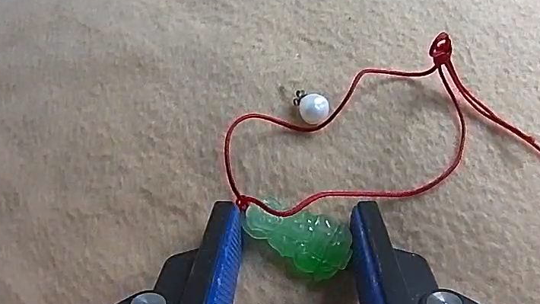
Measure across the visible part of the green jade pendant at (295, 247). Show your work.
Physical size ≈ 1.7 cm
Edges: (290, 271), (303, 211)
Size in the image = √((303 − 290)² + (271 − 211)²) = 61 px
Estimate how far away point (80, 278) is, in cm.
12.2
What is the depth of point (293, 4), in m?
0.164
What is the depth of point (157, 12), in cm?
16.9
